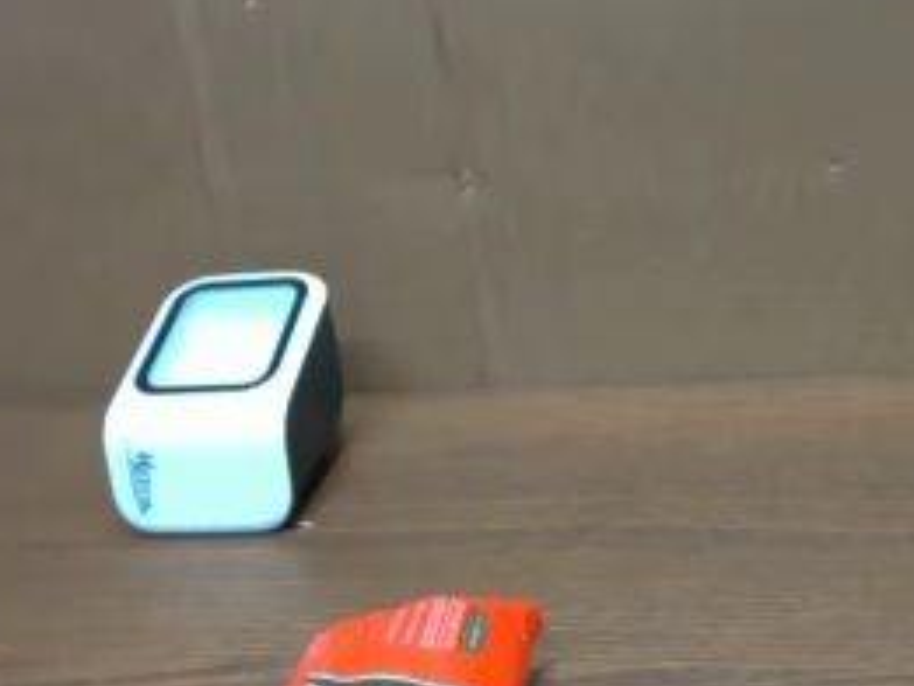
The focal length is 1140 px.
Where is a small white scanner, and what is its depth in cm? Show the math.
Location: (222, 414)
Edges: (113, 402), (341, 402)
Size in pixels = 341 - 113 = 228 px
Real size ~ 10.8 cm
Depth = focal length * real size / size in pixels = 1140 * 10.8 / 228 = 54.0 cm
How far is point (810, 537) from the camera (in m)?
0.475
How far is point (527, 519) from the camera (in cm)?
51.2
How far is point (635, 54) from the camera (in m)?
0.561
